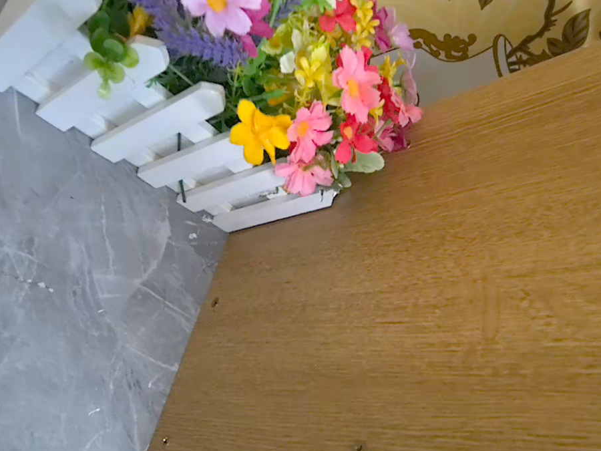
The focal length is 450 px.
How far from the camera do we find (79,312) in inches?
11.31

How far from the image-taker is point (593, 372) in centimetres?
16.9

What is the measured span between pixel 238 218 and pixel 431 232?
171mm

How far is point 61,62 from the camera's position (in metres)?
0.25

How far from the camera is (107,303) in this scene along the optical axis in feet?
0.99

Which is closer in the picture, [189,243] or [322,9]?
[322,9]

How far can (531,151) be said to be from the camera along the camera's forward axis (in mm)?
247

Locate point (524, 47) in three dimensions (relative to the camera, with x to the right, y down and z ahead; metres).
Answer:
(0.251, -0.186, 0.492)

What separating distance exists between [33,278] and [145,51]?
14.3 centimetres

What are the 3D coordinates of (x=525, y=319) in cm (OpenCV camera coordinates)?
(10.3, 4.0, 19.7)

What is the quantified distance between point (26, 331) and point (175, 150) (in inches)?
5.45

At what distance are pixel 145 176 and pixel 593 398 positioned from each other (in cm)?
29.7

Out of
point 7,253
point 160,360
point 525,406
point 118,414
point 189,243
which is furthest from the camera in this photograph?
point 189,243

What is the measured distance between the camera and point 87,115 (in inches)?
11.24

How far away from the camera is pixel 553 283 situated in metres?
0.20

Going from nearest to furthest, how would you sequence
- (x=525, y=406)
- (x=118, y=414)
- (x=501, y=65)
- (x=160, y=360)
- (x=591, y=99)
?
(x=525, y=406)
(x=591, y=99)
(x=118, y=414)
(x=160, y=360)
(x=501, y=65)

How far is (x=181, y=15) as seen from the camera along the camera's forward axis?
0.17m

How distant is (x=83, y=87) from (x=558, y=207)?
260 mm

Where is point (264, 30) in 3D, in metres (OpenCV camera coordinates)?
(-0.015, -0.083, 0.208)

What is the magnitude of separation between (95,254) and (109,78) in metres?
0.14

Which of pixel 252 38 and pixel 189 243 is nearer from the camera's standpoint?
pixel 252 38

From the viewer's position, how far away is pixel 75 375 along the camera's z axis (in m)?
0.28

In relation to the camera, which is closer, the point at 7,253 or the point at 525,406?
the point at 525,406
